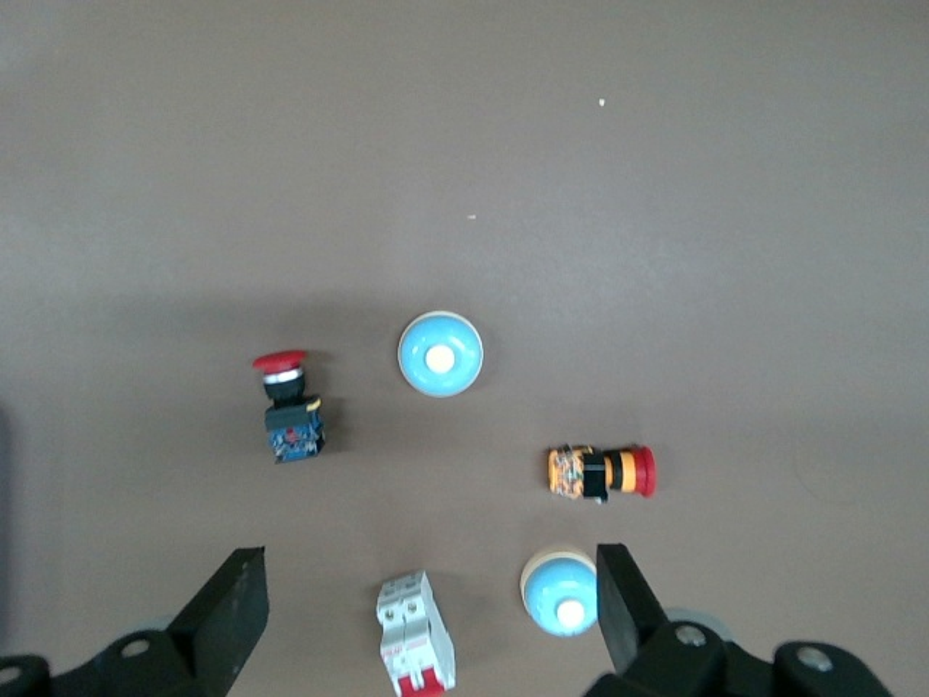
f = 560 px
Say whether the arm needs to shift left or right to align with the white circuit breaker at (417, 652).
Left, as far as I can tell.
How far must you still advance to be level with the white circuit breaker at (417, 652)?
Around 0.207 metres forward.
